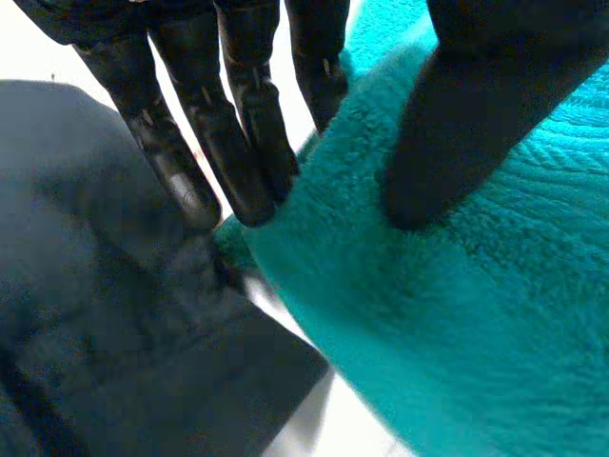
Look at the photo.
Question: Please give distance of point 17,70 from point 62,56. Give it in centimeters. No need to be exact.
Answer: 5 cm.

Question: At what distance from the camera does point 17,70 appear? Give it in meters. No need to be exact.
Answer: 0.44 m.

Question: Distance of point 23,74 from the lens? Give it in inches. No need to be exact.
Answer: 18 in.

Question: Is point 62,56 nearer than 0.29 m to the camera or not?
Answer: No.

